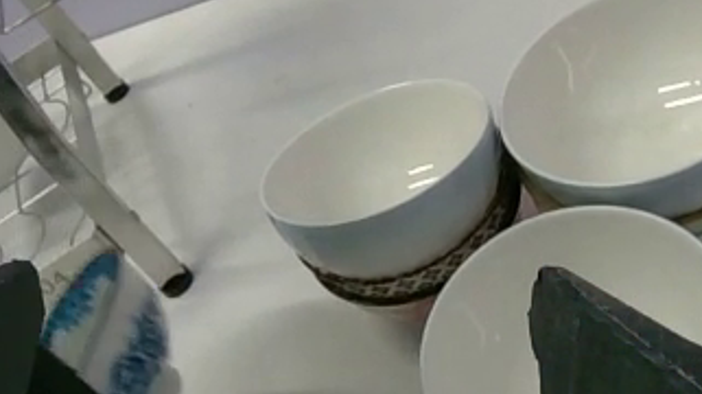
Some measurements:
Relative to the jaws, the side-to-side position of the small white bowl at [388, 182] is 0.043 m to the right.
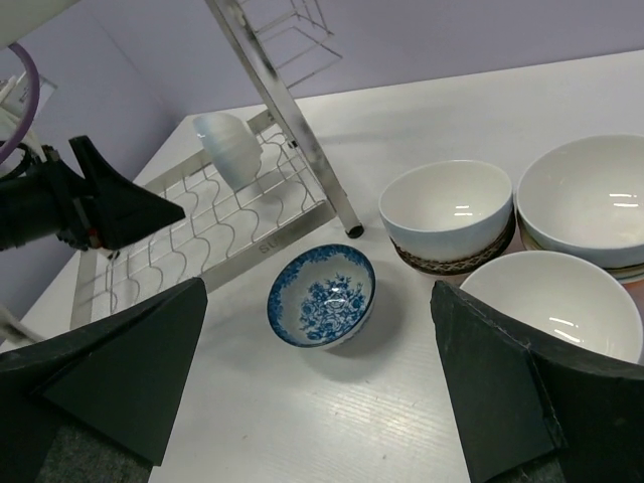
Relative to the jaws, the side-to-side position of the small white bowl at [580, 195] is 0.218 m to the right.
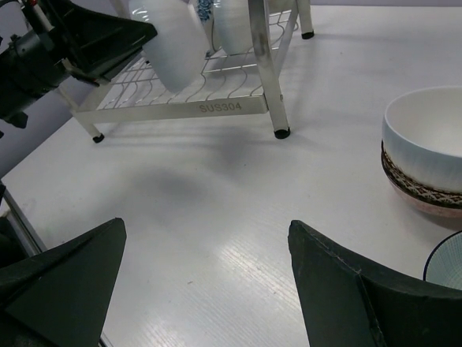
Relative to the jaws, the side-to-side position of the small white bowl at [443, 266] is 0.184 m to the right.
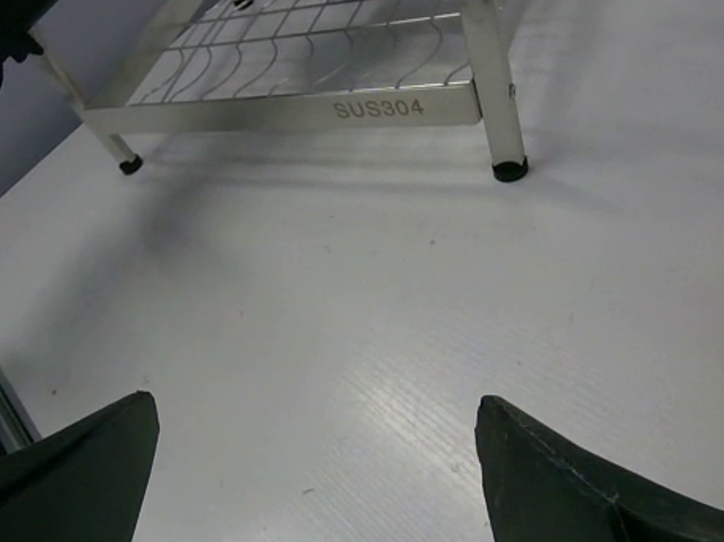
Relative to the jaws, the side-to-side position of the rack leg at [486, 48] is 0.088 m to the right.
